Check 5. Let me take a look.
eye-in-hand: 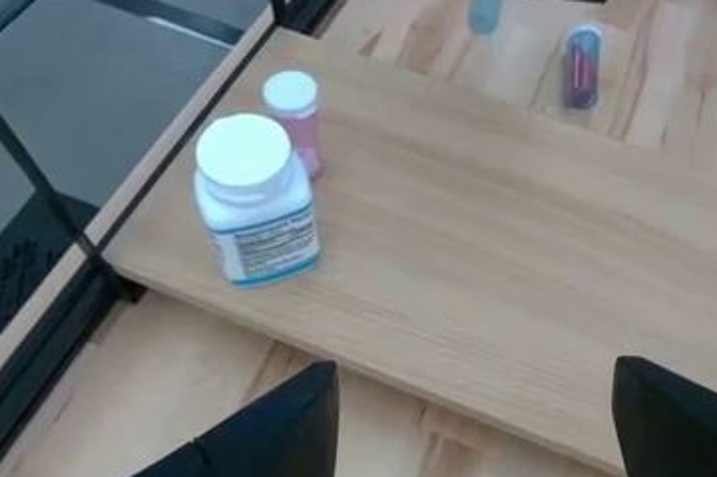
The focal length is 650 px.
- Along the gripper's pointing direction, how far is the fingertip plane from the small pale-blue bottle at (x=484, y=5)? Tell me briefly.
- About 40.8 cm along the axis.
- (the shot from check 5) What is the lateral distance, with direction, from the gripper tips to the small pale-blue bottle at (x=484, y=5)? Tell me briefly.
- About 3.8 cm right.
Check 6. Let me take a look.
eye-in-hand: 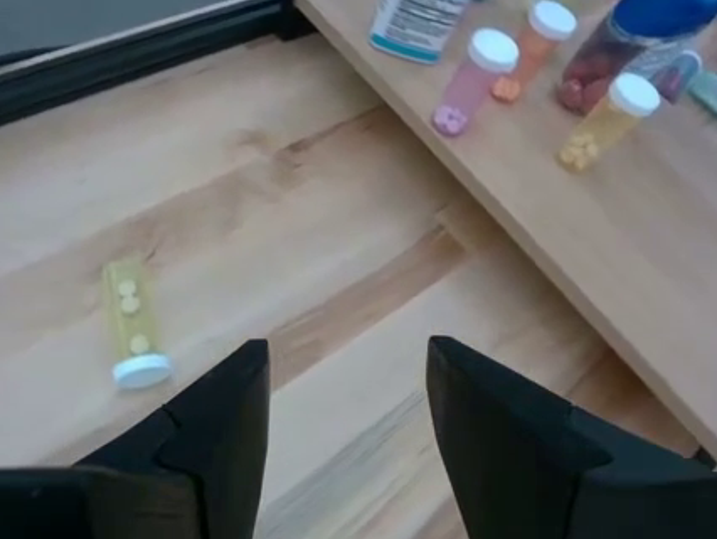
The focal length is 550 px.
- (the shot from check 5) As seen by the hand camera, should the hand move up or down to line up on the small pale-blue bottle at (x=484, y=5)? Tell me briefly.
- Up, as the camera sees it.
